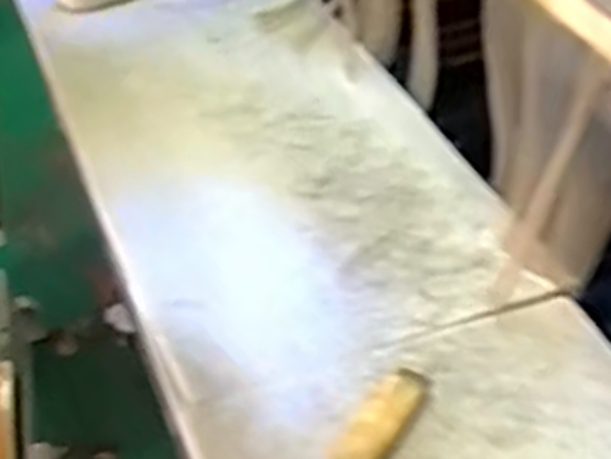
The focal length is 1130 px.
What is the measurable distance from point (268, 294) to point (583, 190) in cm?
24.4

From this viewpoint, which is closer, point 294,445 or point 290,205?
point 294,445

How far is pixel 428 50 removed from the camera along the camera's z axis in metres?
1.066

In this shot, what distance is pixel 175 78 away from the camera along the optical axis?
1138mm

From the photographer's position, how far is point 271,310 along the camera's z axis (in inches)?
33.06

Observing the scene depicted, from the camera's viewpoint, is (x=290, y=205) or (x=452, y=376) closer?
(x=452, y=376)

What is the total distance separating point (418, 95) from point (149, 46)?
1.078ft

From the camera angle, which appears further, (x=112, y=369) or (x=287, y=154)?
(x=112, y=369)

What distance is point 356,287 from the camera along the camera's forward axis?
0.855 m

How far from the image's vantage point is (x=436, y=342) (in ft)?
2.641

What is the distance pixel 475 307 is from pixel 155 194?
0.293 metres

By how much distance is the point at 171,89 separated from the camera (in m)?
1.119

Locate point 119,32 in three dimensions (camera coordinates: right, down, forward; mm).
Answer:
(-205, -217, 1249)

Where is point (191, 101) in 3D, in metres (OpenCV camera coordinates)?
(-0.110, -0.123, 1.092)

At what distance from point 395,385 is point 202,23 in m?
0.607

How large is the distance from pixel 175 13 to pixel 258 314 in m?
0.529

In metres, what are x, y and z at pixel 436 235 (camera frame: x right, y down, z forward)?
(0.104, 0.006, 0.905)

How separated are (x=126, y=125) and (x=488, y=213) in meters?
0.365

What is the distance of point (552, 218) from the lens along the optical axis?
78.3cm

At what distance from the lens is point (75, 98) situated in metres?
1.165

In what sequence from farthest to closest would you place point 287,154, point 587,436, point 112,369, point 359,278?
1. point 112,369
2. point 287,154
3. point 359,278
4. point 587,436

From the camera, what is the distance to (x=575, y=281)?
83.1 cm

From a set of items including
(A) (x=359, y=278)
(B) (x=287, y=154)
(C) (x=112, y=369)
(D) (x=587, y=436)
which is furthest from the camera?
(C) (x=112, y=369)
